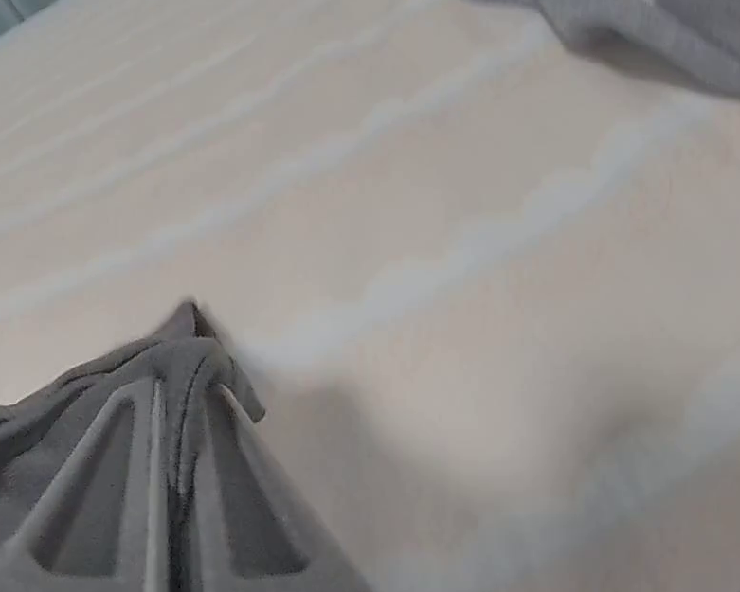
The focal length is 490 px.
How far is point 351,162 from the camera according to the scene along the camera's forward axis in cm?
19.4

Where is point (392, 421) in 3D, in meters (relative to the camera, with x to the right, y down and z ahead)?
(0.007, 0.032, 0.136)

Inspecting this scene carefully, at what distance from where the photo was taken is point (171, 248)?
19.2 cm

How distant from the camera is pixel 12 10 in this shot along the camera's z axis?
0.912m

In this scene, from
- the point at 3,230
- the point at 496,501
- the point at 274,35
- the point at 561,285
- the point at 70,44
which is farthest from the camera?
the point at 70,44

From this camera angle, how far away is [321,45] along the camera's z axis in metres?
0.253

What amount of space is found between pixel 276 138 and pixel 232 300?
0.087 meters

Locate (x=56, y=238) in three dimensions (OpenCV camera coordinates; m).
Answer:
(-0.157, -0.022, 0.218)

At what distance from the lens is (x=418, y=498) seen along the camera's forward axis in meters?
0.124

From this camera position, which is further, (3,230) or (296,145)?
(3,230)

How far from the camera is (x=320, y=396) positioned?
0.144m

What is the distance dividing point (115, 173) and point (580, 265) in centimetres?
22.4

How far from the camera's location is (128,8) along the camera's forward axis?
1.478 ft

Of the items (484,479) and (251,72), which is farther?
(251,72)

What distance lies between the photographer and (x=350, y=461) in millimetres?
132

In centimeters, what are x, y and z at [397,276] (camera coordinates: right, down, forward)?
(0.8, -0.6, 16.0)

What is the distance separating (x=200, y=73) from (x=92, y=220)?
12.8 cm

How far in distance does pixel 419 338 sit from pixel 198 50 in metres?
0.271

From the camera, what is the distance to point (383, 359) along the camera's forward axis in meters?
0.146

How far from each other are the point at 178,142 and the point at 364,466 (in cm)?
19.0

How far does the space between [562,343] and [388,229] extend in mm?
66

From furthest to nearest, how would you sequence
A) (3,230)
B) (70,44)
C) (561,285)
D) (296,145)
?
1. (70,44)
2. (3,230)
3. (296,145)
4. (561,285)

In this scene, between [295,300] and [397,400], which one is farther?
[295,300]
